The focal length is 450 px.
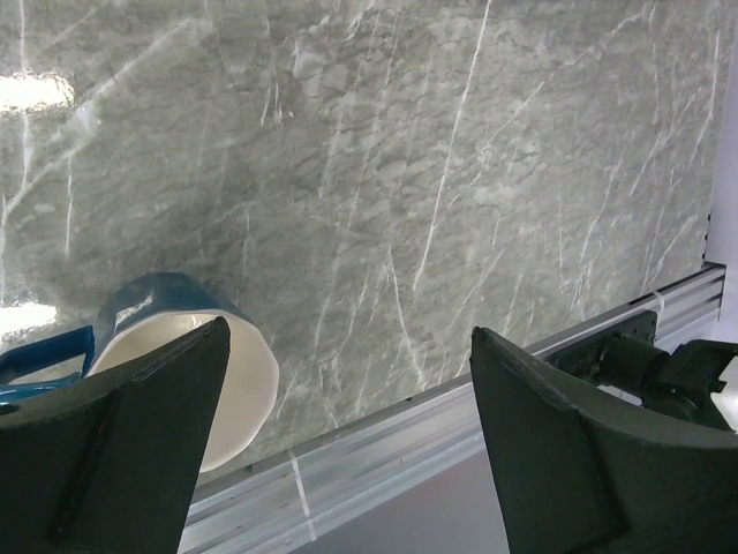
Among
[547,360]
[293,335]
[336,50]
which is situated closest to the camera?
[336,50]

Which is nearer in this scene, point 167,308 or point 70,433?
point 70,433

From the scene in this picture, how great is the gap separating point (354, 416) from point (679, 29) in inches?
21.25

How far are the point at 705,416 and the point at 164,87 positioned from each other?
1.745 feet

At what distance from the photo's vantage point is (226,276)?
1.014ft

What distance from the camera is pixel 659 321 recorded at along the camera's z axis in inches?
24.32

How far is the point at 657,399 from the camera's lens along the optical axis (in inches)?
18.26

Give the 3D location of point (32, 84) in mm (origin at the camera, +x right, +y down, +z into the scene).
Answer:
(-176, -102, 234)

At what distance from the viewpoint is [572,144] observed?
450 millimetres

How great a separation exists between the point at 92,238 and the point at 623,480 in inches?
11.33

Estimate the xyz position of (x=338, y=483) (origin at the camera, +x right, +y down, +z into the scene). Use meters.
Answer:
(-0.026, 0.181, 0.400)

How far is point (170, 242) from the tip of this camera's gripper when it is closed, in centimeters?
18.6

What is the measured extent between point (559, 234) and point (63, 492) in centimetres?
48.0

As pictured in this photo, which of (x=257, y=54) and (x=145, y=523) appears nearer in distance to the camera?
(x=145, y=523)

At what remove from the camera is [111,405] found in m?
0.082

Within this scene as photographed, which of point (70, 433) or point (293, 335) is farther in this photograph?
point (293, 335)

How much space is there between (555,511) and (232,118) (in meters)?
0.279

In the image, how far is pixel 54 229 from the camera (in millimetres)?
254

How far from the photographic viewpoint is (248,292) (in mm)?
320

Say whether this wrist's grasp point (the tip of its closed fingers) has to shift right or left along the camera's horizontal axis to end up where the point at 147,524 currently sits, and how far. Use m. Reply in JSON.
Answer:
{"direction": "left", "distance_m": 0.042}

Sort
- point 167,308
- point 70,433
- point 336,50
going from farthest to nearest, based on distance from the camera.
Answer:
point 336,50
point 167,308
point 70,433

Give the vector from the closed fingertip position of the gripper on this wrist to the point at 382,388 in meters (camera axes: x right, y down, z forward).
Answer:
(0.019, 0.079, 0.252)

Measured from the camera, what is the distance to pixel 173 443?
10.8cm

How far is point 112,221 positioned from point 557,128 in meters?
0.392

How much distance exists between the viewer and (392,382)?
1.330 ft

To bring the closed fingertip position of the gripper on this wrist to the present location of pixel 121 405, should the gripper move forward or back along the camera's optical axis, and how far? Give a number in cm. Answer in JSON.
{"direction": "back", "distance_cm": 6.4}

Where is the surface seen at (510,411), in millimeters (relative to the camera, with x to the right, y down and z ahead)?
(34, 31, 107)
